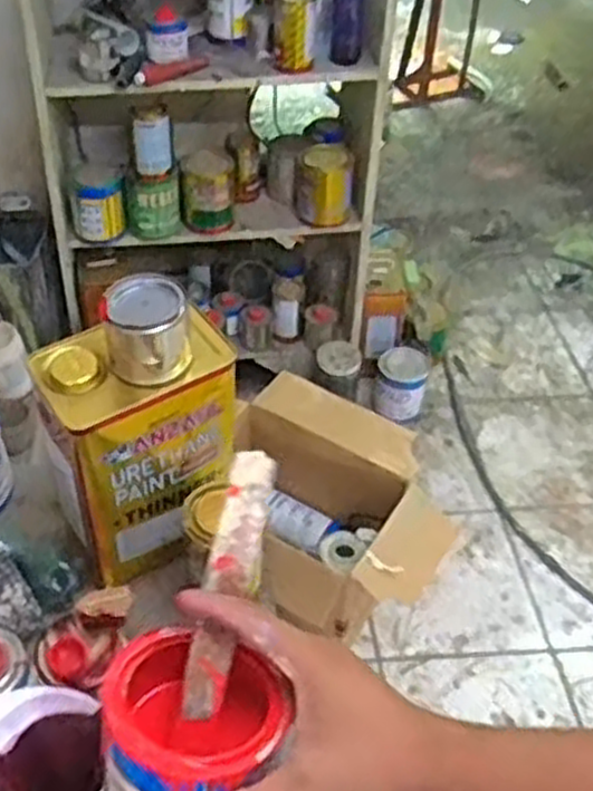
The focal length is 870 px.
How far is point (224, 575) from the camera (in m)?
0.515
